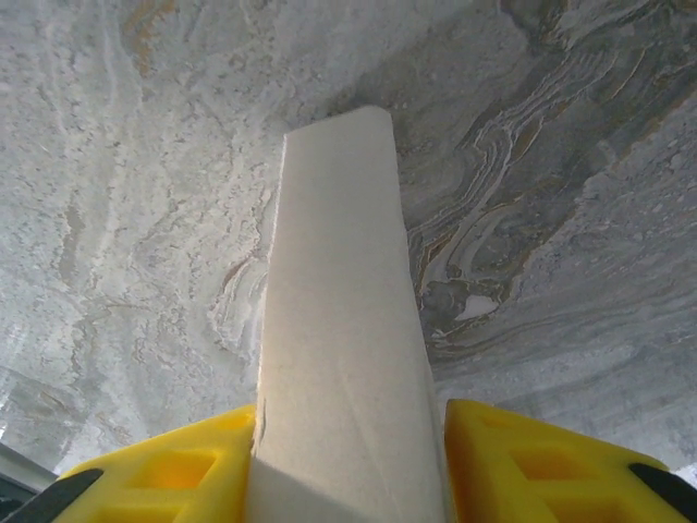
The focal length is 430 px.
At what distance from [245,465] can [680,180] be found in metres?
0.17

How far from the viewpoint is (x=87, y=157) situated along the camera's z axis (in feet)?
0.41

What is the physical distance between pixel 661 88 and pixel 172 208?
0.15m

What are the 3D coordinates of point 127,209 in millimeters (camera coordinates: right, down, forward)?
(-75, -17, 140)

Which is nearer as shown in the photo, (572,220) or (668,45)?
(668,45)

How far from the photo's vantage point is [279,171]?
13.3 cm

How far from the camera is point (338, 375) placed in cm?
8.0

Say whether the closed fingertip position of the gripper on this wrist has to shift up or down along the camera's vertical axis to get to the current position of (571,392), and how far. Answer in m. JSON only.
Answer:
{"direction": "down", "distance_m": 0.059}

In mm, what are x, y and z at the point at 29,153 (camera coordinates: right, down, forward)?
(-93, -31, 121)

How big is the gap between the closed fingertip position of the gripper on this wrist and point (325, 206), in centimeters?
5.2

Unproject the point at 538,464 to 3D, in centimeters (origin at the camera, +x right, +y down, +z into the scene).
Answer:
(3.1, 3.4, 7.1)

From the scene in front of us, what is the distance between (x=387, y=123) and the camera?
117 mm

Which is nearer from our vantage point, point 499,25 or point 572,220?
point 499,25

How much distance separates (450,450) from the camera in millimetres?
87

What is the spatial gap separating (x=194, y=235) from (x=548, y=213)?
0.13m

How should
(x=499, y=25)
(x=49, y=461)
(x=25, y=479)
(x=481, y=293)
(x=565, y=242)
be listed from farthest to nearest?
(x=25, y=479) → (x=49, y=461) → (x=481, y=293) → (x=565, y=242) → (x=499, y=25)

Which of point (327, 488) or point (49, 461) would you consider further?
point (49, 461)

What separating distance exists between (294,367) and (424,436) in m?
0.03

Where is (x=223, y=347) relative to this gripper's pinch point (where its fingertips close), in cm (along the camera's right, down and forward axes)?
(-6.7, 0.8, 12.3)

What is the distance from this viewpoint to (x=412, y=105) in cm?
11.8

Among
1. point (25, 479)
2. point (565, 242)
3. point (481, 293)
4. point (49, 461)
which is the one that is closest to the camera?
point (565, 242)

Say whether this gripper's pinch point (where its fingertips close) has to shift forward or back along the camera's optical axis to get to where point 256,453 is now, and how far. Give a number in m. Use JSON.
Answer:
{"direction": "back", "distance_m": 0.021}

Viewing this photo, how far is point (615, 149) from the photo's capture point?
135 millimetres

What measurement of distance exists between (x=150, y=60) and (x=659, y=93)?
0.14 metres

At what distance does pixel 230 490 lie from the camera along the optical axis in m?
0.06

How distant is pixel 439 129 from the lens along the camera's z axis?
0.408 ft
